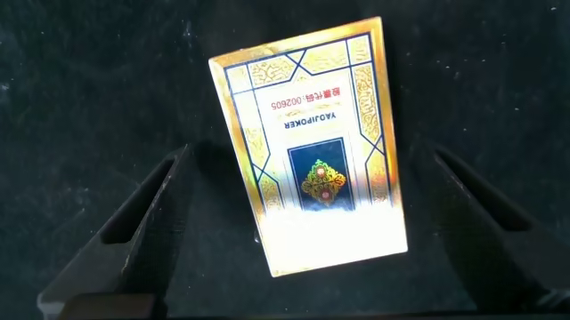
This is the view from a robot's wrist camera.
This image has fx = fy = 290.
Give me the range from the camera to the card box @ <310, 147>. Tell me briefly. Roughly 11 cm.
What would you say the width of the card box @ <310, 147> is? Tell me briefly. Close to 6 cm.
